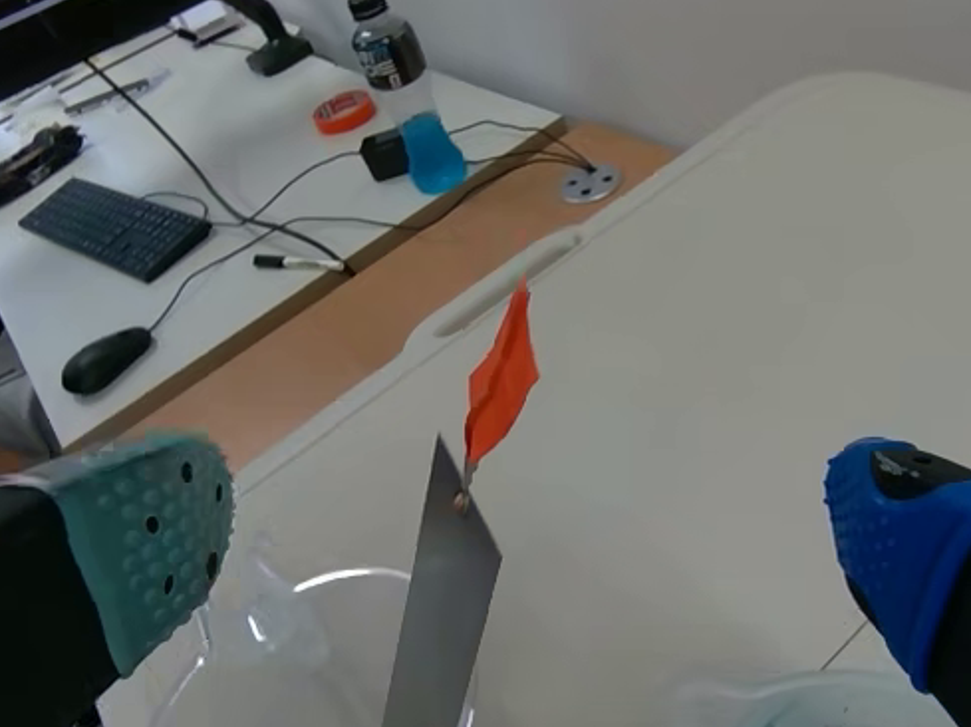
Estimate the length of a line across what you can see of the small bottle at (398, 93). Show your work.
Actual size ≈ 5.9 cm
Edges: (379, 101), (429, 81)
Size in pixels = √((429 − 379)² + (101 − 81)²) = 54 px
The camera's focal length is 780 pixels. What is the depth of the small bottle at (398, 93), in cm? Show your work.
Depth = focal length × actual size ÷ size in pixels = 780 × 5.9 ÷ 54 = 85.2 cm
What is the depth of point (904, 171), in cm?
41.5
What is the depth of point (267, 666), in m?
0.232
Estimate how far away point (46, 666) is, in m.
0.081
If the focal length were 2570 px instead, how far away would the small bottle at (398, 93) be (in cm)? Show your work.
Depth = focal length × actual size ÷ size in pixels = 2570 × 5.9 ÷ 54 = 280.8 cm
